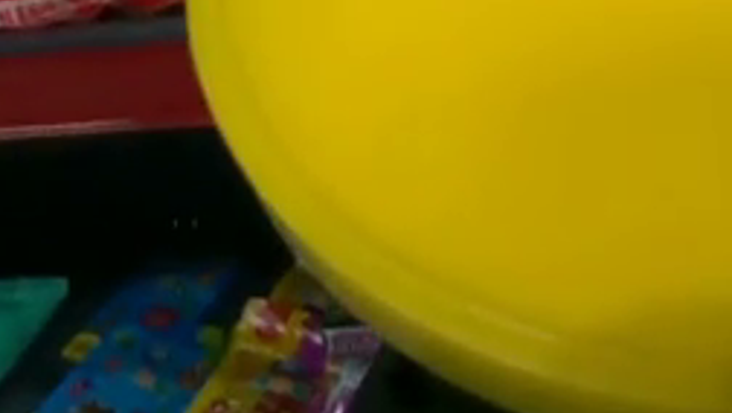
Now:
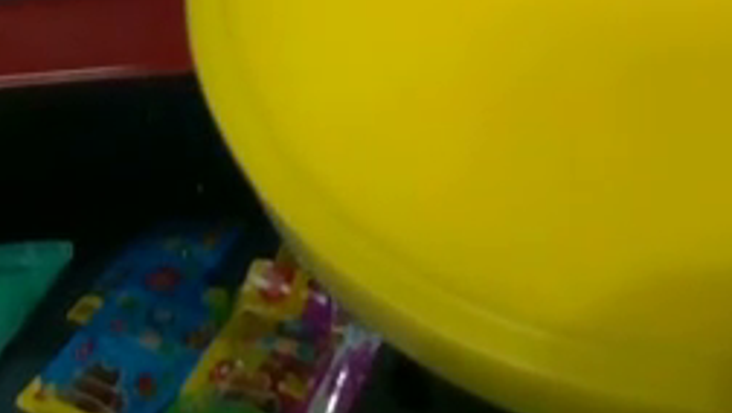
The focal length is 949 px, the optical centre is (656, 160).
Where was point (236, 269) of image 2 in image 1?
[231, 307]
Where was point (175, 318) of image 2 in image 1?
[170, 356]
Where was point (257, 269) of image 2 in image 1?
[252, 307]
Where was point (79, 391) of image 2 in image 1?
out of view
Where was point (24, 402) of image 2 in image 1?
out of view
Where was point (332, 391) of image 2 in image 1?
out of view
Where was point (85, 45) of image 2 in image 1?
[100, 98]
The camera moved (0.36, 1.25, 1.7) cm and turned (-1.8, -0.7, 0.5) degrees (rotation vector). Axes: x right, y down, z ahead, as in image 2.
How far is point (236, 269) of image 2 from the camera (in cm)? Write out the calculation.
Match in image 1: (231, 307)
Lens distortion: small
Without the rotation = (231, 307) rotated by (1.8, 0.7, -0.5) degrees = (248, 280)
Parallax in x = 248 − 236 = 12 px
Pixels from centre = 248 − 656 = -408 px
Depth = (focal length × move right − pixels from centre × move ahead) ÷ parallax = (949 × 0.36 − (-408) × 1.7) ÷ 12 = (341.64 − (-693.6)) ÷ 12 = 1035.24 ÷ 12 = 86.3 cm
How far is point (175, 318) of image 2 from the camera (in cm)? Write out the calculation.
Match in image 1: (170, 356)
Lens distortion: small
Without the rotation = (170, 356) rotated by (1.8, 0.7, -0.5) degrees = (189, 328)
Parallax in x = 189 − 175 = 14 px
Pixels from centre = 189 − 656 = -467 px
Depth = (focal length × move right − pixels from centre × move ahead) ÷ parallax = (949 × 0.36 − (-467) × 1.7) ÷ 14 = (341.64 − (-793.9)) ÷ 14 = 1135.54 ÷ 14 = 81.1 cm
